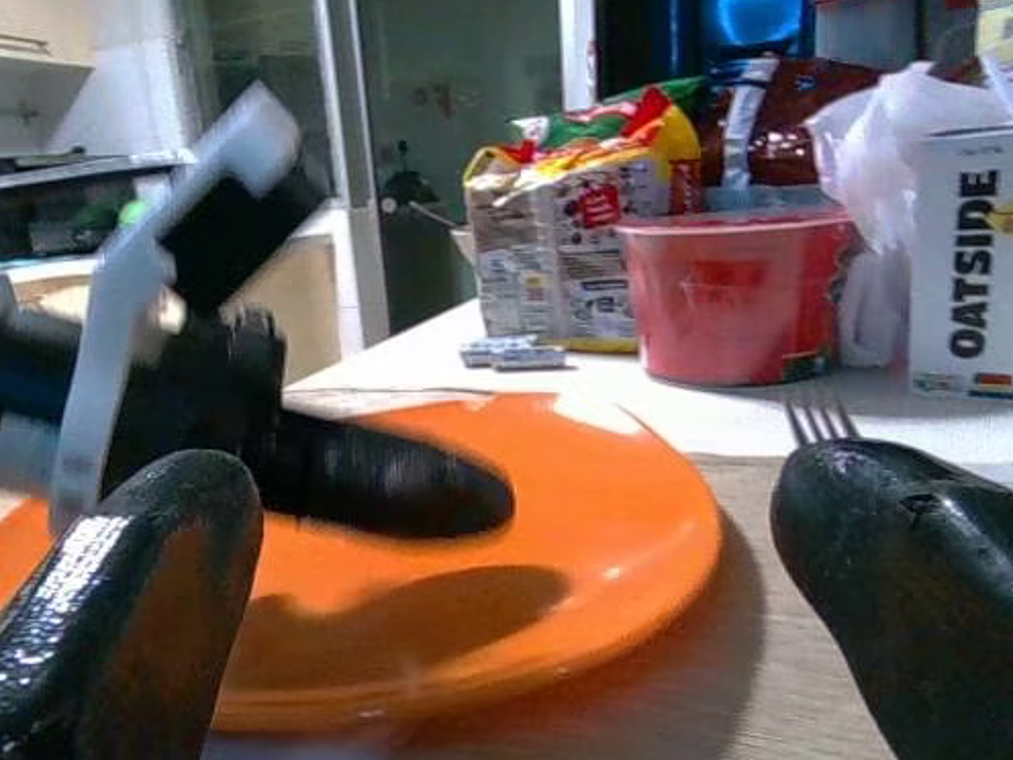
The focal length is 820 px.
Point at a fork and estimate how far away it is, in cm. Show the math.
Location: (815, 417)
Edge pixels: (788, 419), (847, 413)
Size in the image = sqrt((847 - 788)^2 + (419 - 413)^2) = 59 px
Physical size ≈ 2.7 cm
Distance from the camera = focal length * physical size / size in the image = 820 * 2.7 / 59 = 37.5 cm
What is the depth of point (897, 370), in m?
0.39
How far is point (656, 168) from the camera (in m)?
0.49
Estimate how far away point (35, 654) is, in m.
0.06
